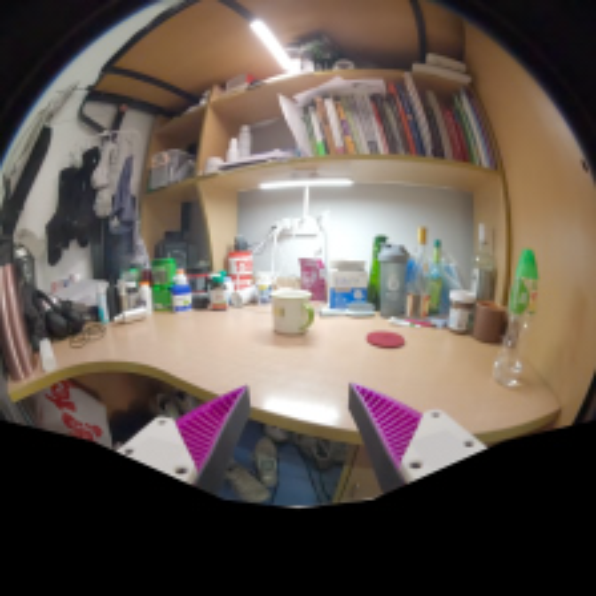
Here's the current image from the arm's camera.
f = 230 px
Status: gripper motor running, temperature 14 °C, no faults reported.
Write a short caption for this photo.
A gripper reaches toward a cluttered wooden desk beneath a shelf full of books.
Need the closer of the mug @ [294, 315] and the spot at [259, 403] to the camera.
The spot at [259, 403]
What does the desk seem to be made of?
Wood or wood-look board
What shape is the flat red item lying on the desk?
It is a flat round disc.
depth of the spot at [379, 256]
0.655 m
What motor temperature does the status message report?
14 °C
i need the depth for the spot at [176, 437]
0.079 m
